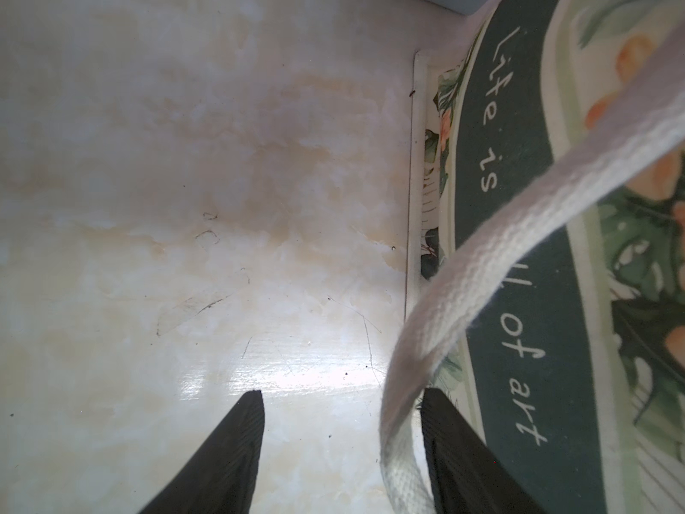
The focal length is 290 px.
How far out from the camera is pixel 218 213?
0.661ft

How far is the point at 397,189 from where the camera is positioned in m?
0.24

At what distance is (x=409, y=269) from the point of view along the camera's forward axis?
24.4 centimetres

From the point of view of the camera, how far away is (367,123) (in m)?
0.23

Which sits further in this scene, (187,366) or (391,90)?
(391,90)

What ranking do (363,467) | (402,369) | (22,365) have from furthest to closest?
(363,467) → (22,365) → (402,369)

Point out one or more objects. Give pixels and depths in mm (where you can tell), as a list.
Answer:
- marbled tabletop (147, 222): 190 mm
- long cream webbing handle (503, 248)

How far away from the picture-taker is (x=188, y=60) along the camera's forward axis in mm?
190

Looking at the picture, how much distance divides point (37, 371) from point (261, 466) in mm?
158

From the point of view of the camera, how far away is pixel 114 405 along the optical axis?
7.62 inches

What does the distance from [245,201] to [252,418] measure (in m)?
0.15

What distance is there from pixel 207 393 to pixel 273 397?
0.05 metres

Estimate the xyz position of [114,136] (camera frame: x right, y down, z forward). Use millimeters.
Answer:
(-148, -73, 182)

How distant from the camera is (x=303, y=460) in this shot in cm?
23.1

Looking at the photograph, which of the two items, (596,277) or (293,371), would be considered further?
(293,371)

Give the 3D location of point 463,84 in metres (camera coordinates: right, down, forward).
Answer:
(0.070, -0.093, 0.162)

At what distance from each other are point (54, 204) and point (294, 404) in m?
0.20

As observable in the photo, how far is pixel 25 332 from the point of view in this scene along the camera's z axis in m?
0.18
